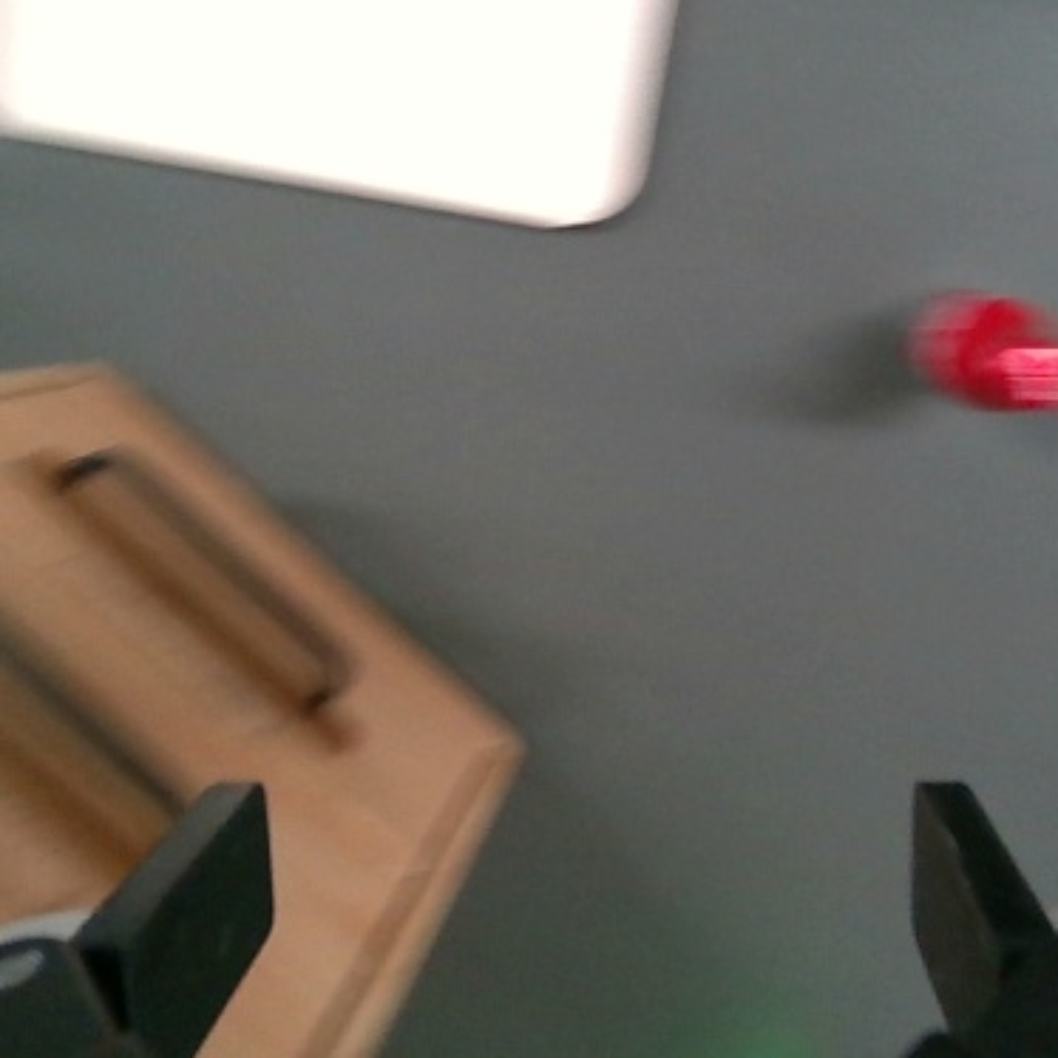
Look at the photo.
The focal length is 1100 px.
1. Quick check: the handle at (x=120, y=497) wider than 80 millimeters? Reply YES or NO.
NO
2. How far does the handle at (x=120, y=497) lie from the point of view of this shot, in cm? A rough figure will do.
54 centimeters
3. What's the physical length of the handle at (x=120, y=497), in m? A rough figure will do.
0.17 meters
